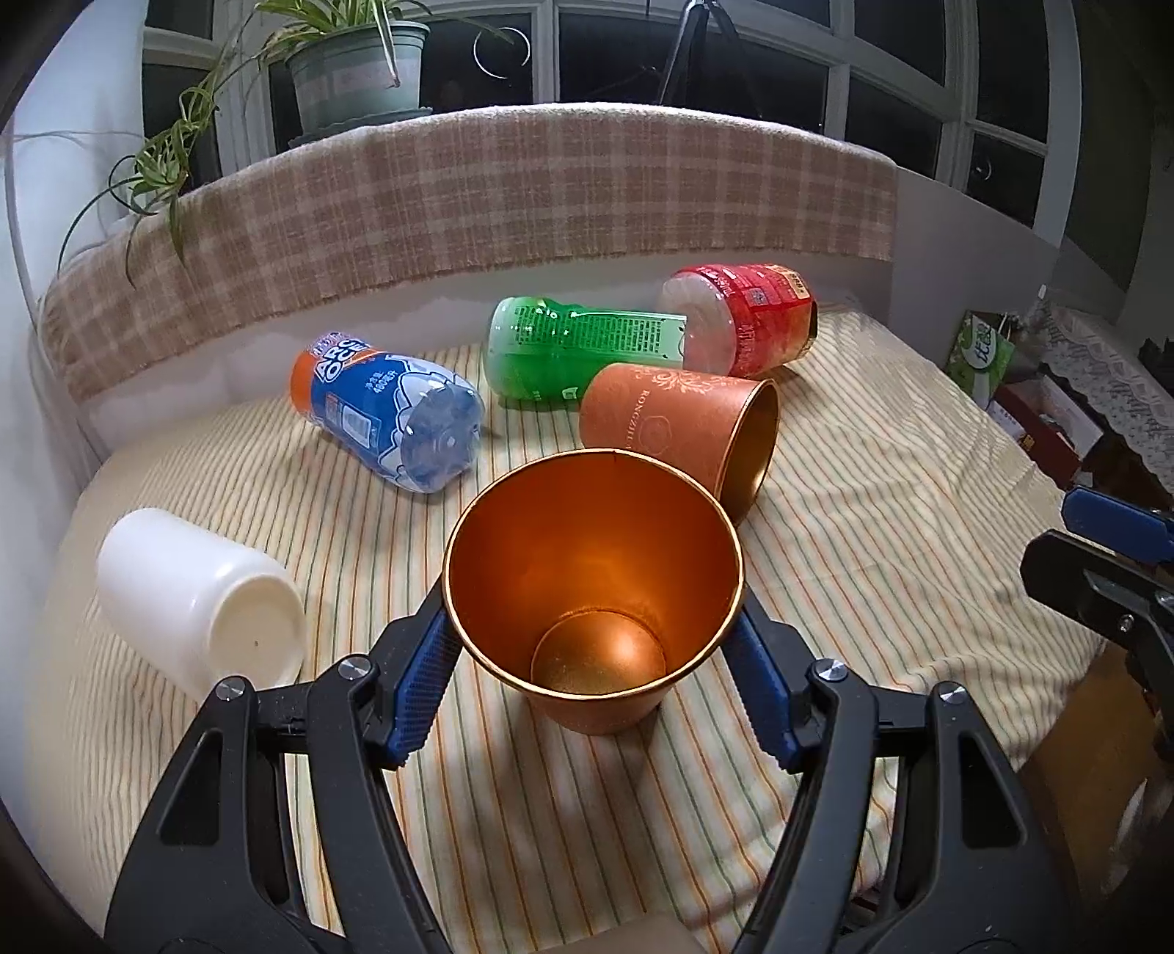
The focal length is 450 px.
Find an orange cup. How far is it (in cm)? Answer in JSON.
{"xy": [711, 425], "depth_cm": 17.9}
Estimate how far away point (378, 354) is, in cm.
23.0
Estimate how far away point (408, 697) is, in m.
0.072
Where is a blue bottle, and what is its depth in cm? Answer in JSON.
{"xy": [405, 415], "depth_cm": 19.6}
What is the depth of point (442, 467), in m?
0.222
